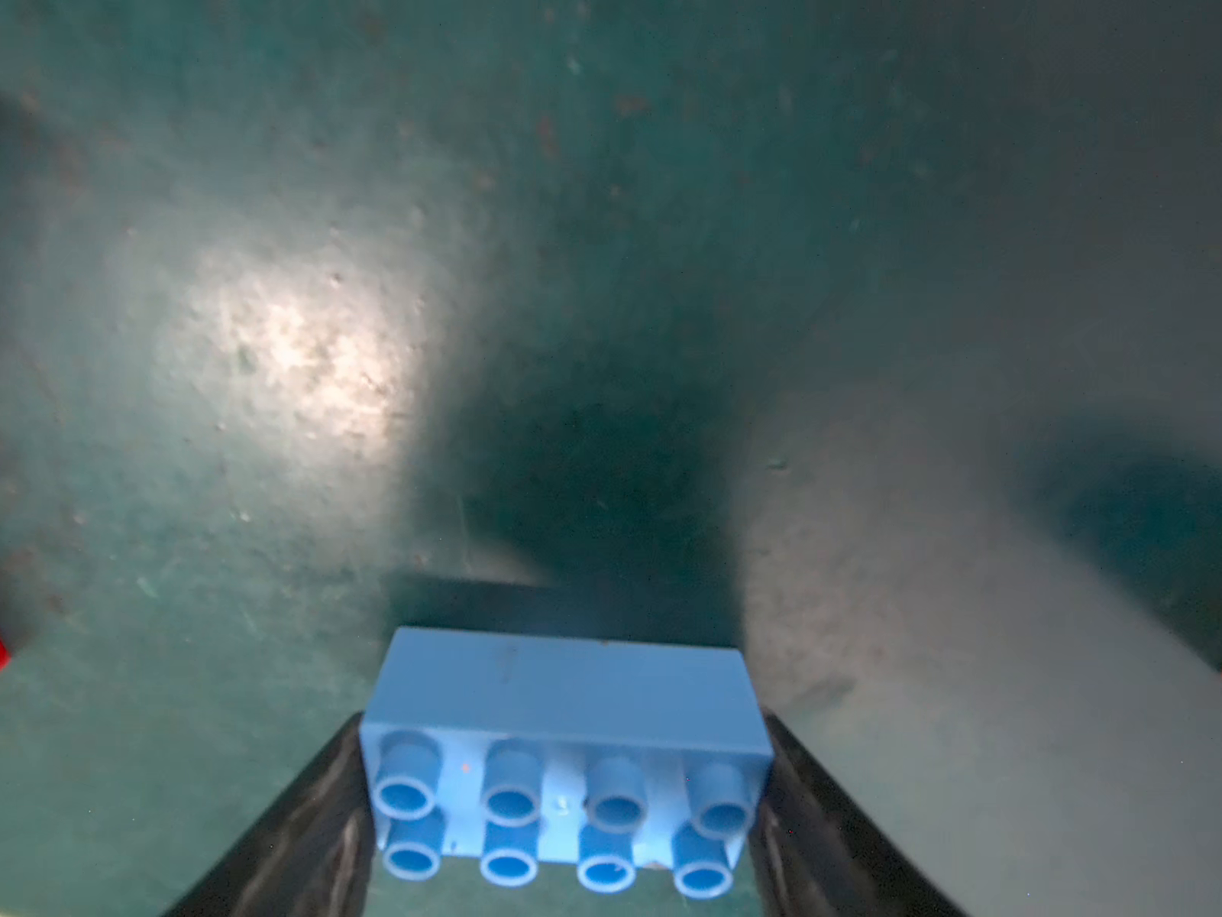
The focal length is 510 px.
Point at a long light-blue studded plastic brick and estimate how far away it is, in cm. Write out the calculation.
Location: (584, 753)
Edge pixels: (363, 750), (765, 777)
Span in pixels = √((765 − 363)² + (777 − 750)²) = 403 px
Real span ≈ 6.2 cm
Distance from the camera = focal length × real span / span in pixels = 510 × 6.2 / 403 = 7.8 cm
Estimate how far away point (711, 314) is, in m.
0.072
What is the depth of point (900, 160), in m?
0.064
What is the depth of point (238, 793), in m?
0.121
